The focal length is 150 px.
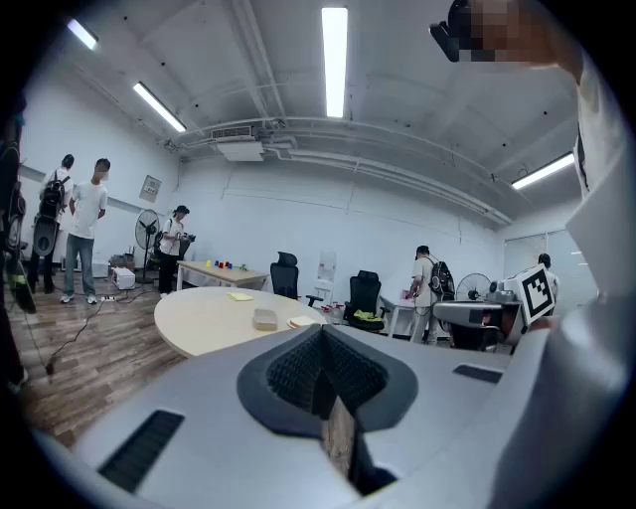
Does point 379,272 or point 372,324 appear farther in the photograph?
point 379,272

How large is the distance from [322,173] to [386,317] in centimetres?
272.6

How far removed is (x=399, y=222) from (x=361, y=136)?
160.9cm

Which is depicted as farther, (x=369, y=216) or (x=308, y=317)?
(x=369, y=216)

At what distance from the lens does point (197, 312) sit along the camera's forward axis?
601 millimetres

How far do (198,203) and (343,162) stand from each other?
317.2 cm

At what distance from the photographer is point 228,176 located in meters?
2.78

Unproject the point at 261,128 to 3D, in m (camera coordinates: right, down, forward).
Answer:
(-0.983, -2.176, 2.080)

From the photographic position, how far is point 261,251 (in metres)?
2.57

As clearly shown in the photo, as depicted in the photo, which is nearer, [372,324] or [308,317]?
[308,317]

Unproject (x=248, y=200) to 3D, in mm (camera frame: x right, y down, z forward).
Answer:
(-1353, -1036, 2689)

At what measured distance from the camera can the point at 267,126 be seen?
2086 millimetres

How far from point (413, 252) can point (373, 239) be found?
805 mm

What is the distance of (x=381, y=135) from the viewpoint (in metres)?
2.07

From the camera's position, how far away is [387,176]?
221.1 cm

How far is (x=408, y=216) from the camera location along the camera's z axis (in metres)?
2.48

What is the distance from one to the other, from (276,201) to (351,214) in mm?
1378

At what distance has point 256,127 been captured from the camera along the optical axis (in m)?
2.08

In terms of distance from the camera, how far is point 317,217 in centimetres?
256.3

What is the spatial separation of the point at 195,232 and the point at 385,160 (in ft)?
13.51

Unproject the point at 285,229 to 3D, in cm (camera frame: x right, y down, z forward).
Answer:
(-57.2, -42.5, 258.0)

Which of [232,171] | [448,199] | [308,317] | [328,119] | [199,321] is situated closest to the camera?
[199,321]

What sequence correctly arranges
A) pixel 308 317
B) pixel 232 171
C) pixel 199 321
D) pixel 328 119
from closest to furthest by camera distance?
1. pixel 199 321
2. pixel 308 317
3. pixel 328 119
4. pixel 232 171
